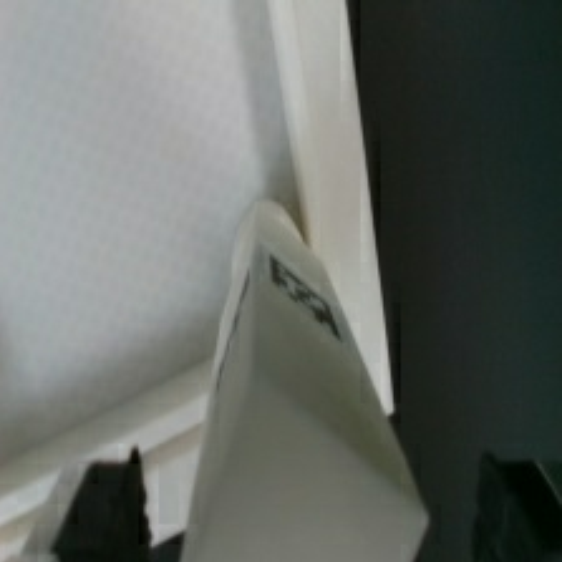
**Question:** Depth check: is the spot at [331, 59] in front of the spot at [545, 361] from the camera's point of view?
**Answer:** yes

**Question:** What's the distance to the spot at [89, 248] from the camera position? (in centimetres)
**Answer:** 18.5cm

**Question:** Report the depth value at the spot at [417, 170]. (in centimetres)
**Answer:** 19.8cm

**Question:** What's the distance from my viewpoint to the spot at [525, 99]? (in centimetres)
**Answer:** 19.9cm

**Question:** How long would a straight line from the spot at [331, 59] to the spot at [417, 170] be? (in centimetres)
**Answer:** 6.4cm

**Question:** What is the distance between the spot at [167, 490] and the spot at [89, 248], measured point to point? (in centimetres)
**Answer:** 7.2cm

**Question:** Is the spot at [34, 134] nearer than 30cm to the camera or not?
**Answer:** yes

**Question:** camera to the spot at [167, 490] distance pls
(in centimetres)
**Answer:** 18.0cm

